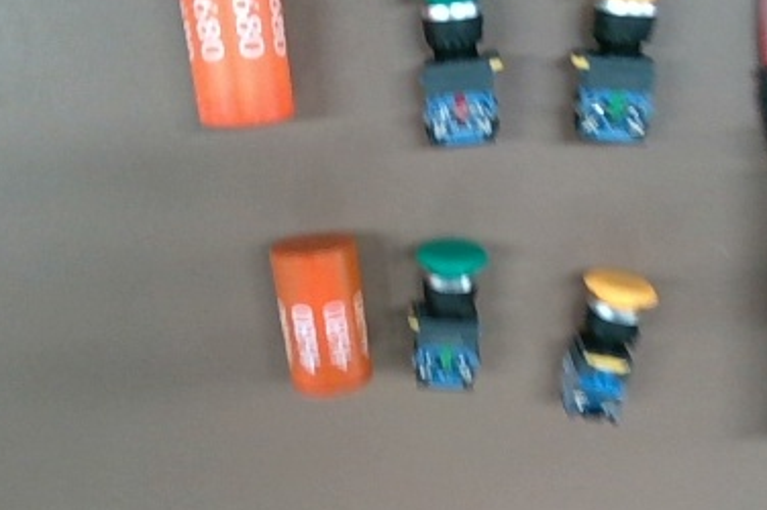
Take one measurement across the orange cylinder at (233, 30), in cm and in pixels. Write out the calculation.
True size ≈ 4.3 cm
Edge pixels: (187, 36), (282, 25)
Apparent size = sqrt((282 - 187)^2 + (36 - 25)^2) = 96 px
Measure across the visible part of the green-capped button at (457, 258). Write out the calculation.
True size ≈ 3.6 cm
Edge pixels: (417, 258), (486, 258)
Apparent size = 486 - 417 = 69 px
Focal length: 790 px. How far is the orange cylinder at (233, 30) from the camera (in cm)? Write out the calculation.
Distance from the camera = focal length * true size / apparent size = 790 * 4.3 / 96 = 35.4 cm
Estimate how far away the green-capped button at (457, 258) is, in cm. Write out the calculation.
Distance from the camera = focal length * true size / apparent size = 790 * 3.6 / 69 = 41.2 cm
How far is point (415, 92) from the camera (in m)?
0.407
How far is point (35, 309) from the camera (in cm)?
45.1
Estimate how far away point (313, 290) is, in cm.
40.3
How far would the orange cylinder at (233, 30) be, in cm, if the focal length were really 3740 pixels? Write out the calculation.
Distance from the camera = focal length * true size / apparent size = 3740 * 4.3 / 96 = 167.5 cm
